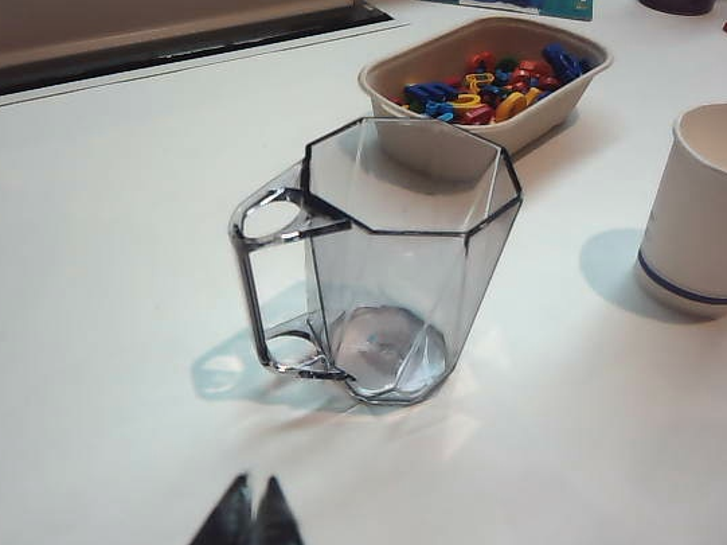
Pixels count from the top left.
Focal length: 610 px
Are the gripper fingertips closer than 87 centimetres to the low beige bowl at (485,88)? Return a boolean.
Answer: True
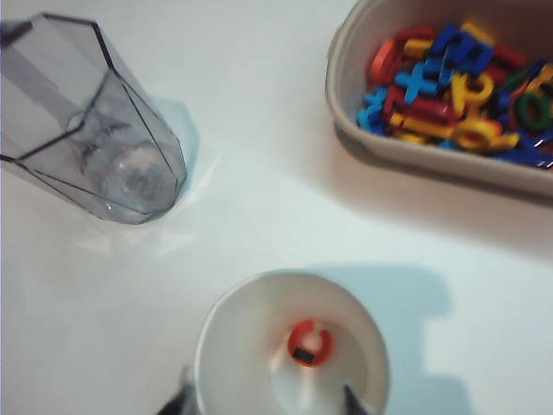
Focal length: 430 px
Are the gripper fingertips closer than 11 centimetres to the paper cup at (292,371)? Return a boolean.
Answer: False
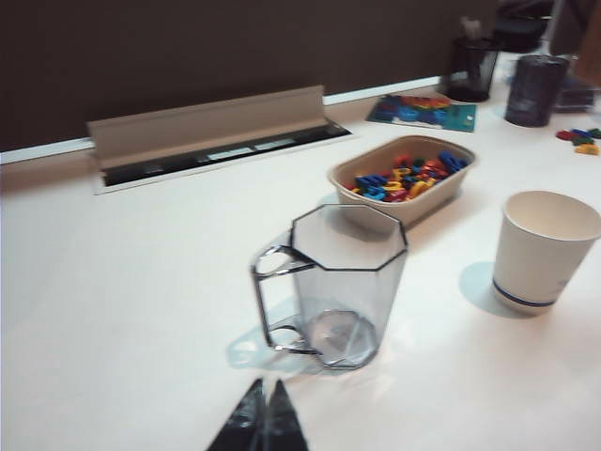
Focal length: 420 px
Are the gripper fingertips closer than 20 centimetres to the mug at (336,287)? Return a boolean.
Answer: True
